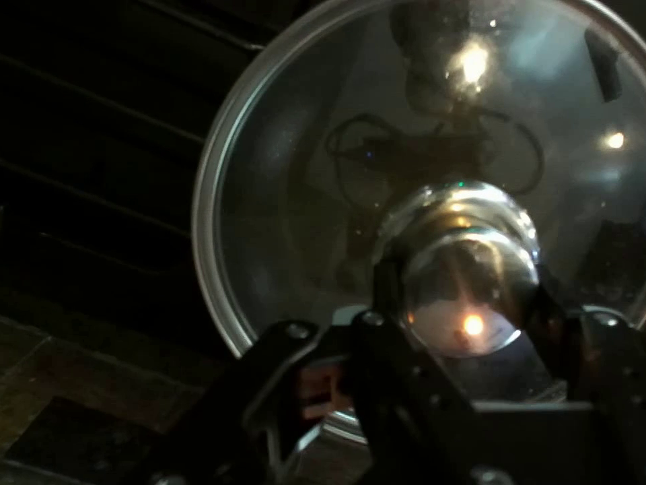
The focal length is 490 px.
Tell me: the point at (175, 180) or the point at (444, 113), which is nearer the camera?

the point at (444, 113)

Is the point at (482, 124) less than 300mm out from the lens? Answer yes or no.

yes

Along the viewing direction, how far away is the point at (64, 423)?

approximately 312mm

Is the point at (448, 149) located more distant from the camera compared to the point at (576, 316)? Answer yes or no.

yes

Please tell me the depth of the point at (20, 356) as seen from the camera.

approximately 346mm

